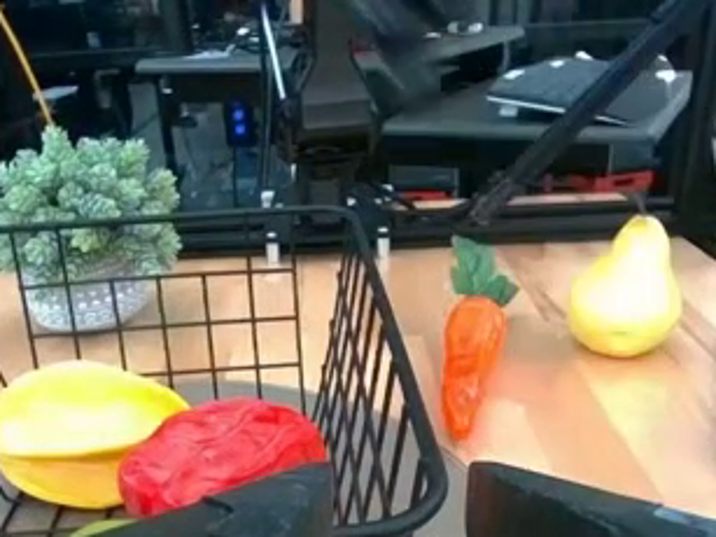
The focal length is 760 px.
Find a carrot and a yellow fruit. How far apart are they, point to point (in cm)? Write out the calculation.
Carrot: pixel (476, 316), depth ~ 50.1 cm
Yellow fruit: pixel (626, 293), depth ~ 48.6 cm
Difference across the image ~ 9.5 cm
Depth difference = 50.1 - 48.6 = 1.5 cm
Straight-line distance = sqrt(difference across the image**2 + depth difference**2) = sqrt(9.5**2 + 1.5**2) = 9.6 cm
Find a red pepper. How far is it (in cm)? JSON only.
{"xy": [239, 440], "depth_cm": 31.6}
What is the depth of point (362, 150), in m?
0.717
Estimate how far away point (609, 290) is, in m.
0.490
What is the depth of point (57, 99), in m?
3.165
